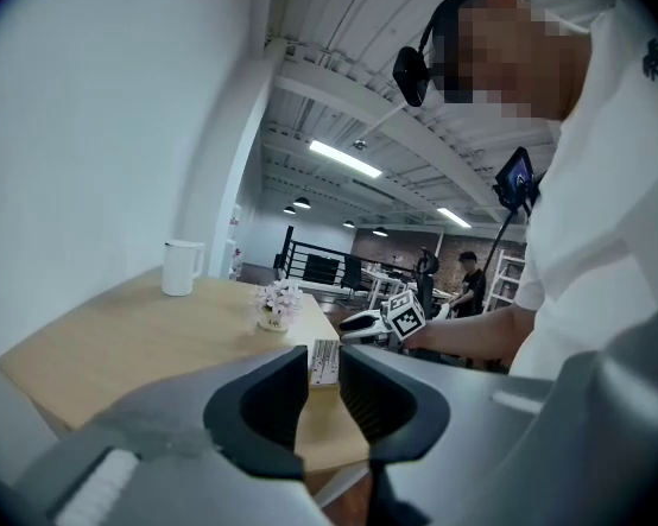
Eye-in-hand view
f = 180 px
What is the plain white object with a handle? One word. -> Mug
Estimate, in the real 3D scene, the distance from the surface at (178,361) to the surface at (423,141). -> 2.96 m
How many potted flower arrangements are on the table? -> Just one
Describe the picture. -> A wide-angle view past dark gripper jaws shows a light wooden table with a white mug, a small pot of flowers and a small box-like item, beside a person in a white shirt holding a gripper device, with another person farther back in a large room.
